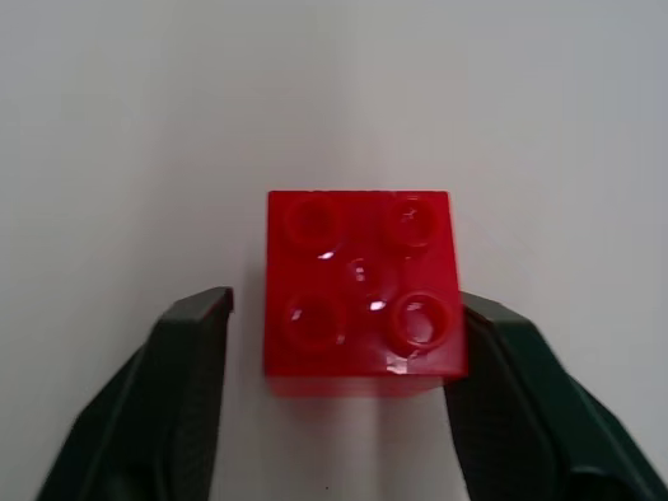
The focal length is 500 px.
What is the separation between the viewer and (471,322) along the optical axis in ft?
0.266

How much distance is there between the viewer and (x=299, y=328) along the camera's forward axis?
79mm

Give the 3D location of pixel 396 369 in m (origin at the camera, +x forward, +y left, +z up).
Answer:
(0.077, -0.009, -0.018)

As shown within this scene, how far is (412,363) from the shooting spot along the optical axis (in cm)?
7.8

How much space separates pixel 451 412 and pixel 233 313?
4.9 centimetres

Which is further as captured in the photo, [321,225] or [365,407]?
[365,407]

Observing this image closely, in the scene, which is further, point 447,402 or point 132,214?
point 132,214

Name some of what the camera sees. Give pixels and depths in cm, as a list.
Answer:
- glossy red cube (364,289): 8.1 cm

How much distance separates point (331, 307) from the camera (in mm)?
78

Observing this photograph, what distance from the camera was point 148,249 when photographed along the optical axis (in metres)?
0.116

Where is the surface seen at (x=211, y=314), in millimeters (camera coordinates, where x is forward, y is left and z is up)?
(86, 21, -11)

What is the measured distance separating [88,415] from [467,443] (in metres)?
0.058

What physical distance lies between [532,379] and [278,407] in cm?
5.5

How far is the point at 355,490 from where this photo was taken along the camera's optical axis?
0.324ft

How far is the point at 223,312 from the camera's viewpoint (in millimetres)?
93

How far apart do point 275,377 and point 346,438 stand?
35 millimetres

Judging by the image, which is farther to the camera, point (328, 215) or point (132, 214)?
point (132, 214)

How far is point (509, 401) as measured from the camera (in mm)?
68
